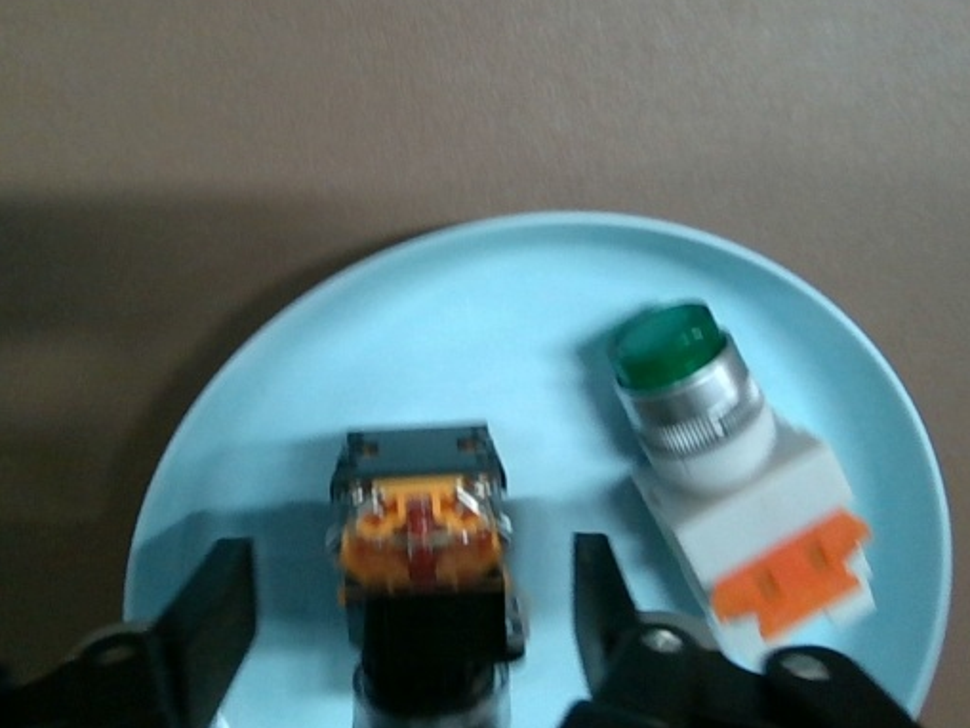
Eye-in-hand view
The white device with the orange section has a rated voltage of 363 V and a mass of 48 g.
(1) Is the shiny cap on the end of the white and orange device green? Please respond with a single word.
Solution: Yes
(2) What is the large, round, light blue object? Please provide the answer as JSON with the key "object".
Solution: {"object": "plate"}
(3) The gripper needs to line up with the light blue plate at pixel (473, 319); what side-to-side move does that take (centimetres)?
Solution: Right: 1.3 centimetres
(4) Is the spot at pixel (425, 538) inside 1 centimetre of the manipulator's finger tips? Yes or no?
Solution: No
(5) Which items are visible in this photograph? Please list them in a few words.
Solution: Plate, green push button, black-and-orange component, gripper fingers
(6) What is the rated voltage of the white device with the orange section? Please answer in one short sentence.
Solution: Its rated voltage is 363 V.
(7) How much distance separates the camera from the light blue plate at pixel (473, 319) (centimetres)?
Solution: 15.8 centimetres
